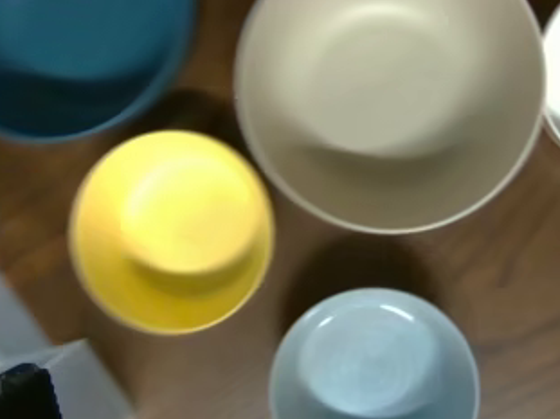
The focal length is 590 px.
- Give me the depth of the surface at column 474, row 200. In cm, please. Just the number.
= 31.2
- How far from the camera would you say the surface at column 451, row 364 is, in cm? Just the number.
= 35.8
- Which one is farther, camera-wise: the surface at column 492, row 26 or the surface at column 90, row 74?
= surface at column 90, row 74
